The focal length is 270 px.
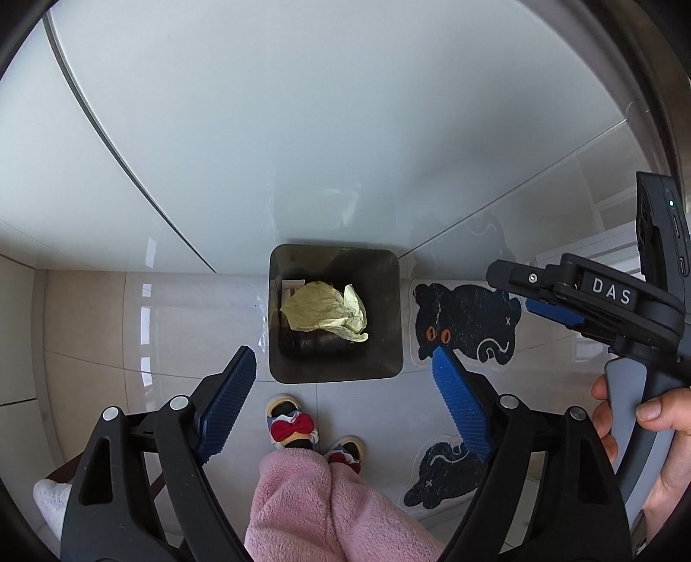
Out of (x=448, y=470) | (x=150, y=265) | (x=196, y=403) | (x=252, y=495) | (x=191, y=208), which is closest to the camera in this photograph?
(x=196, y=403)

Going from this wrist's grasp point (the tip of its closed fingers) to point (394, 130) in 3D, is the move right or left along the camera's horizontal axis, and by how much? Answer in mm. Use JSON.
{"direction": "right", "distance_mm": 34}

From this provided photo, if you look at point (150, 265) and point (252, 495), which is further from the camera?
point (252, 495)

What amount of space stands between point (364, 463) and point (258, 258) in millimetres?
673

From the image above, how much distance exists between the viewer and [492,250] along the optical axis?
465 millimetres

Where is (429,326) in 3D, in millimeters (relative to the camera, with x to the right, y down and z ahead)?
(267, 153, 812)

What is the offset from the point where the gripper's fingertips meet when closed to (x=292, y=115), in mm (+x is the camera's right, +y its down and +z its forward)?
(-34, -139, 15)

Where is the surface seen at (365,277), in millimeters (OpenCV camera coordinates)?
(38, -2, 500)

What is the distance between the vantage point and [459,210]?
0.291m

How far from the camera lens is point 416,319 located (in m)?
0.804

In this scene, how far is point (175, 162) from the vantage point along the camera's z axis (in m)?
0.175

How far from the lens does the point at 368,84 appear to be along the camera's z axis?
12.1 cm

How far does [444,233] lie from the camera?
0.369m

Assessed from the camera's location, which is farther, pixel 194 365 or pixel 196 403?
pixel 194 365

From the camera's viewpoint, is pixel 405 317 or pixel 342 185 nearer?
pixel 342 185

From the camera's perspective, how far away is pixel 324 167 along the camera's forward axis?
0.210 meters

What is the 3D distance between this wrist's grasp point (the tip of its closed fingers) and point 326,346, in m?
0.374

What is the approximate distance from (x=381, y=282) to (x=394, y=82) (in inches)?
13.91

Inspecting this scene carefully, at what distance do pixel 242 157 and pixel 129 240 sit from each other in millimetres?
316

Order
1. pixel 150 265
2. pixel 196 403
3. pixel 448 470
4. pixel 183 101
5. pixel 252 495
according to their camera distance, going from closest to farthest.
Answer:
pixel 196 403
pixel 183 101
pixel 150 265
pixel 252 495
pixel 448 470

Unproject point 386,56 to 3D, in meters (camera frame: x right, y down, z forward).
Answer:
(0.021, -0.113, 0.100)

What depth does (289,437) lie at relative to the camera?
0.583 m

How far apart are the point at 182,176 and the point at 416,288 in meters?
0.740

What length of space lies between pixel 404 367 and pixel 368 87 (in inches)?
30.09

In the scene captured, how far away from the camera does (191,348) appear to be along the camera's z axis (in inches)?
24.42

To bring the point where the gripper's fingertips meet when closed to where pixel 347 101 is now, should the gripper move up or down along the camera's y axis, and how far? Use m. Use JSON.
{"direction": "up", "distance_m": 0.141}

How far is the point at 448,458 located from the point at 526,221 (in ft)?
2.790
